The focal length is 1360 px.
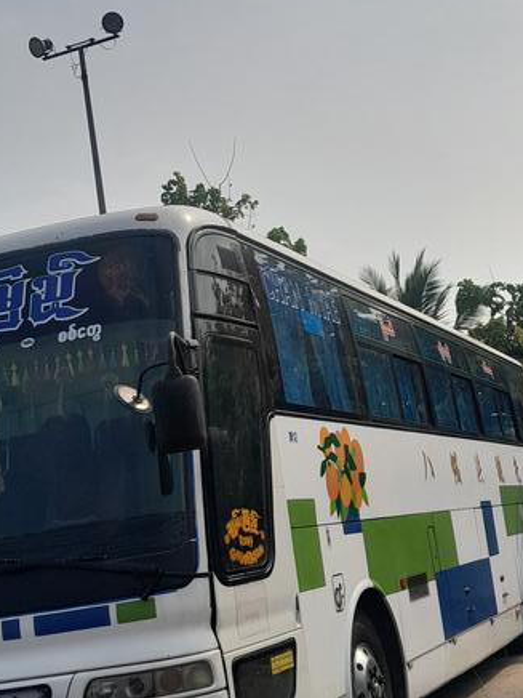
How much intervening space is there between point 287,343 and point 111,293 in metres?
1.54

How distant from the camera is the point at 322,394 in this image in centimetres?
874

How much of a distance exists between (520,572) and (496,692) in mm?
2501

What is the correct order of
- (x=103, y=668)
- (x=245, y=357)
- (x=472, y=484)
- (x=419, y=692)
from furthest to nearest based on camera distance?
1. (x=472, y=484)
2. (x=419, y=692)
3. (x=245, y=357)
4. (x=103, y=668)

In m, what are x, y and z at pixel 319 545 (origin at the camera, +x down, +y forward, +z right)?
(1.13, 7.95, 0.34)

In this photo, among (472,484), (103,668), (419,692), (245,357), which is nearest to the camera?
(103,668)

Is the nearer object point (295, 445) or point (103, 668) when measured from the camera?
point (103, 668)

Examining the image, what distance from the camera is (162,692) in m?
6.34

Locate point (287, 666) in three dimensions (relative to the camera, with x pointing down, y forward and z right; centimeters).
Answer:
(162, 711, 14)

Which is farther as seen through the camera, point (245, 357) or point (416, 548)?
point (416, 548)

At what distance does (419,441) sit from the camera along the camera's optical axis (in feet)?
36.4

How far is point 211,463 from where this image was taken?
6781mm

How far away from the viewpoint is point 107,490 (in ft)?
21.9

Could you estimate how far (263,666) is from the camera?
269 inches

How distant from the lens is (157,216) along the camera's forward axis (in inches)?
290

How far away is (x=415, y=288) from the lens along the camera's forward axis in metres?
29.7

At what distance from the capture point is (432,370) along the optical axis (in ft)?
40.4

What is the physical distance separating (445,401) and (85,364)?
616 centimetres

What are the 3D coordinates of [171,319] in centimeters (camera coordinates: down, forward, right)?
(-15, 701, -46)

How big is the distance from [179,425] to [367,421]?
3498 mm

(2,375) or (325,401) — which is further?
(325,401)

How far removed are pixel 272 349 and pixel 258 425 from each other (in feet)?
2.29

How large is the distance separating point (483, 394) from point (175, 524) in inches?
336
